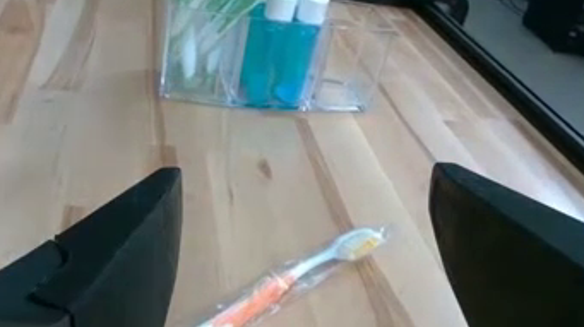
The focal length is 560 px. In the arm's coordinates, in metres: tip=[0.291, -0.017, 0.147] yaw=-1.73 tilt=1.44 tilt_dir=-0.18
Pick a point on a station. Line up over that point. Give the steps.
Station: pixel (302, 226)
Where the gripper would land: below the image
Offset right in the image ≈ 0.037 m
Offset up in the image ≈ 0.179 m
Image right, in the arm's axes = (cos(yaw), sin(yaw)) = (cos(-1.73), sin(-1.73)) = (-0.159, -0.987)
Image up, in the arm's axes = (-sin(yaw), cos(yaw)) = (0.987, -0.159)
Move = offset right * image right + offset up * image up = 0.037 * (-0.159, -0.987) + 0.179 * (0.987, -0.159) = (0.171, -0.065) m
New position = tip + move = (0.291, -0.017) + (0.171, -0.065) = (0.462, -0.082) m
Length of the move = sqrt(0.171^2 + (-0.065)^2) = 0.183 m
Lined up before moving (within 0.02 m)? 0.183 >= 0.02, so no
